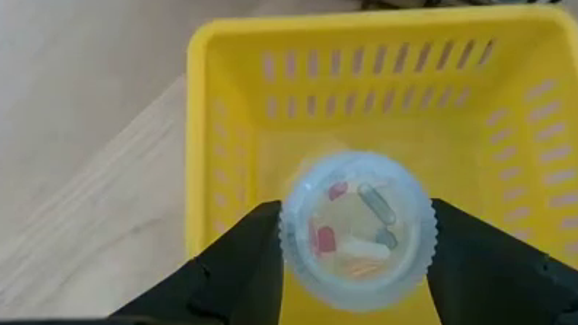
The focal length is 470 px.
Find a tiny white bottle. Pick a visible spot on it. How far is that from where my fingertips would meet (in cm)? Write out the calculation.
Where the fingertips would meet: at (353, 216), depth ≈ 11.0 cm
Tiny white bottle: at (358, 223), depth ≈ 9.7 cm
Forward = object depth − fingertip depth = 9.7 − 11.0 = -1.3 cm
Right of the fingertips ≈ 0.0 cm
Down from the fingertips ≈ -0.1 cm
Total distance = √(forward² + right² + down²) = √((-1.3)² + 0.0² + (-0.1)²) = 1.3 cm
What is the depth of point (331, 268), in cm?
9.5
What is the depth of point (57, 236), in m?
0.162
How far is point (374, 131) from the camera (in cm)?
17.5
